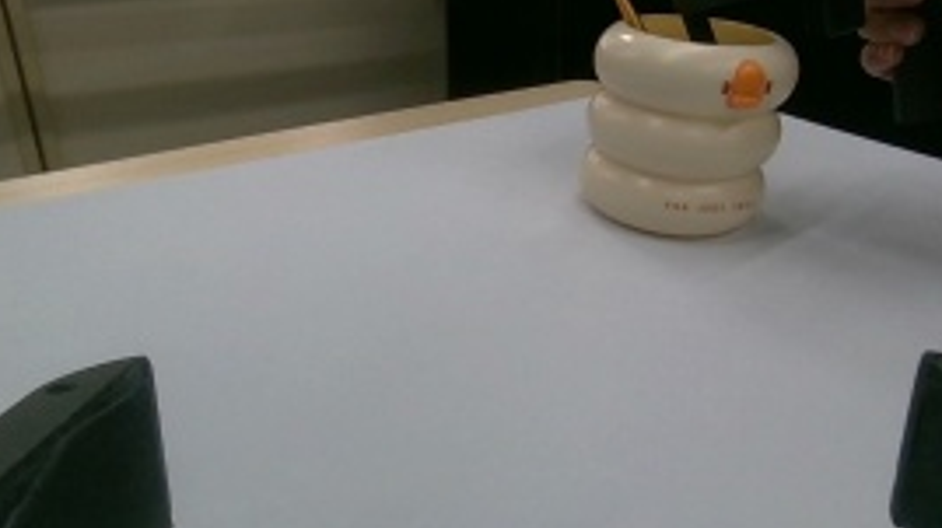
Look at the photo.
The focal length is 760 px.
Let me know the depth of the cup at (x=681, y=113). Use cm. 36.9
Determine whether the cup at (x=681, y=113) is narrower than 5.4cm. No
